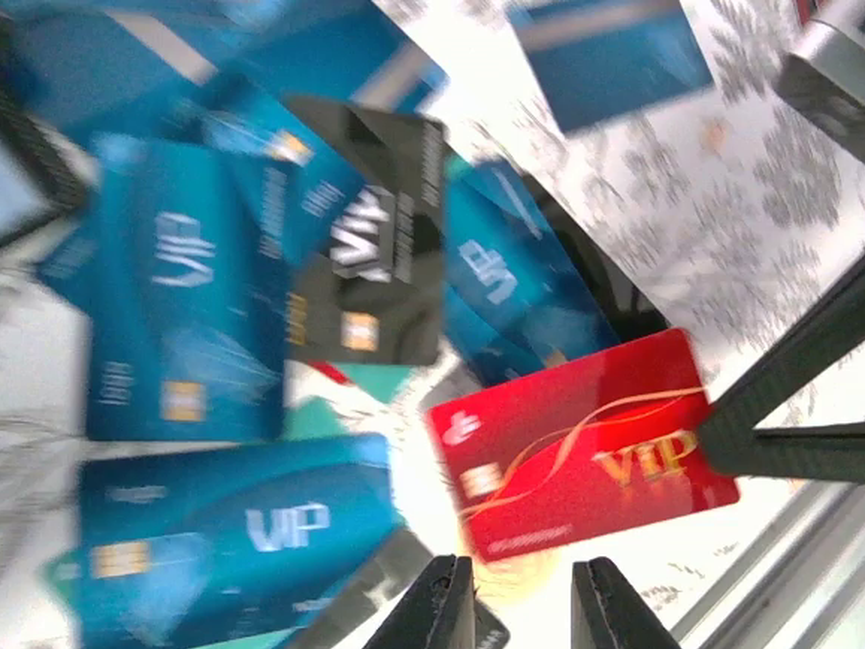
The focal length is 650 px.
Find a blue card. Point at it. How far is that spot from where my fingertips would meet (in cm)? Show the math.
Where the fingertips would meet: at (526, 591), depth ≈ 9.5 cm
Blue card: at (232, 534), depth ≈ 18.5 cm
Ahead = object depth − fingertip depth = 18.5 − 9.5 = 9.0 cm
Right of the fingertips ≈ -8.3 cm
Down from the fingertips ≈ 1.7 cm
Straight-line distance = √(ahead² + right² + down²) = √(9.0² + (-8.3)² + 1.7²) = 12.4 cm
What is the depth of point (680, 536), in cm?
24.7
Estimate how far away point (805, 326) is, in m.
0.173
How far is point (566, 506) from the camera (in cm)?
19.3
